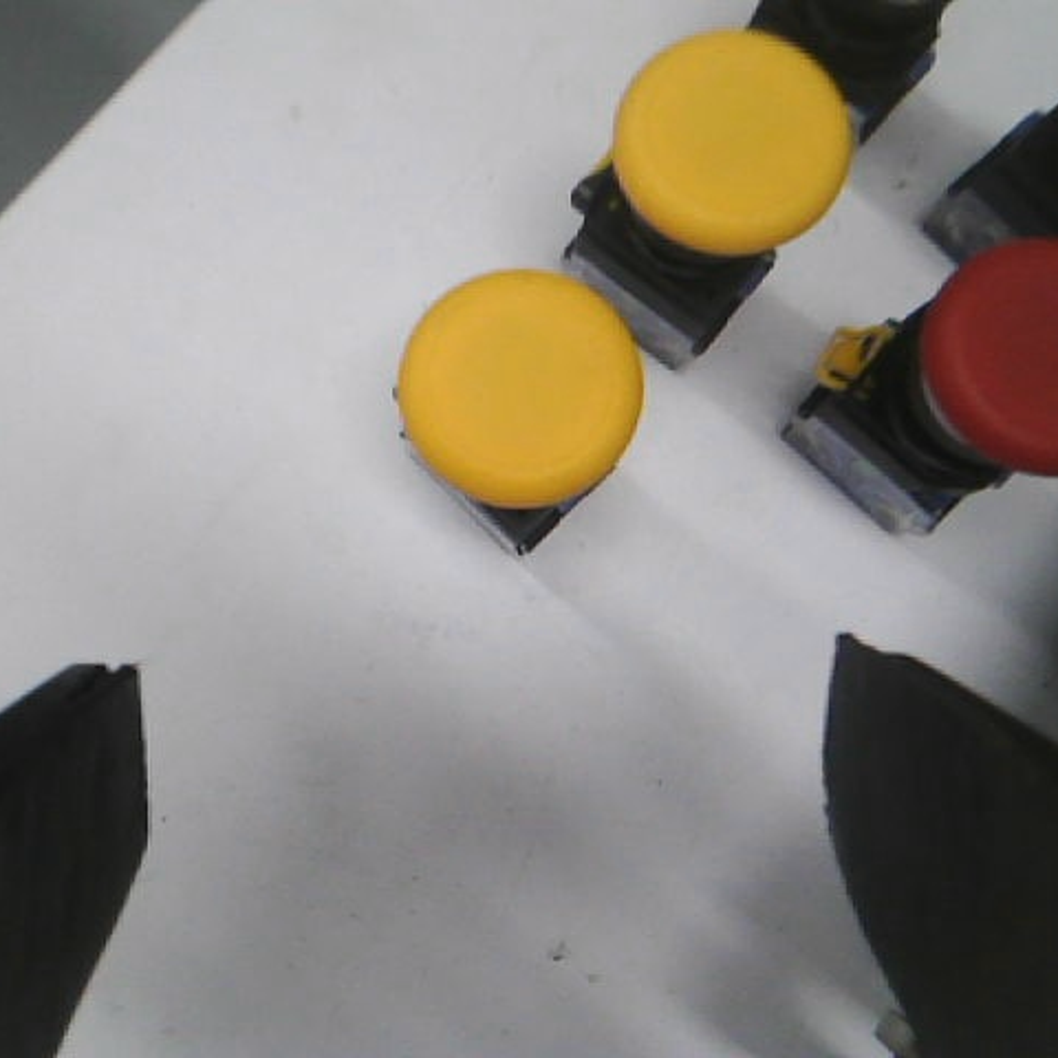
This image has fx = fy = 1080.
- If a crop mistakenly cut the red mushroom-shaped push button at (1043, 347) out of the photo, which half was kept, left or right?
A) left B) right
- A) left
- Filling the blank in 'the yellow cap at (519, 373) is to the ___ of the red mushroom-shaped push button at (1043, 347)', which word makes it false, right or left?
A) left B) right
- B) right
